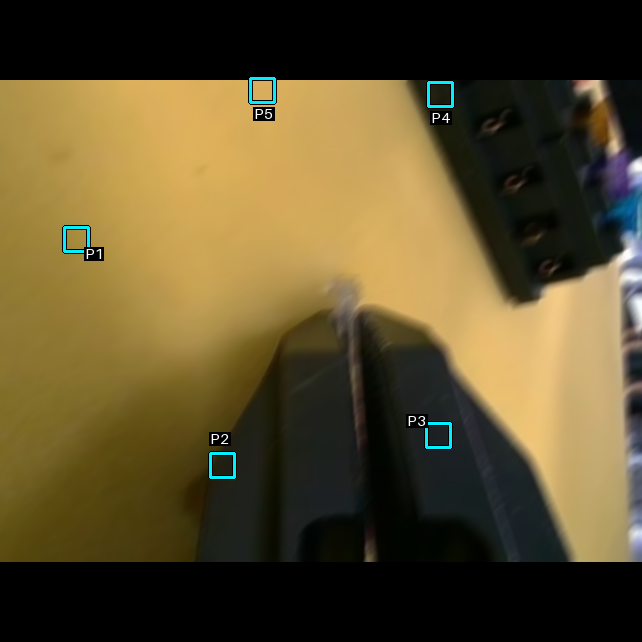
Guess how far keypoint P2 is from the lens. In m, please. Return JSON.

{"answer_m": 0.069}

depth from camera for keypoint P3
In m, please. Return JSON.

{"answer_m": 0.067}

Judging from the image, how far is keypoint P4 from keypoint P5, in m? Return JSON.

{"answer_m": 0.071}

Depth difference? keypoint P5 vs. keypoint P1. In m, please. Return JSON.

{"answer_m": 0.032}

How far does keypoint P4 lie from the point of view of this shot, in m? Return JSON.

{"answer_m": 0.156}

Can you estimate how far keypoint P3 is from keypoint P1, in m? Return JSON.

{"answer_m": 0.046}

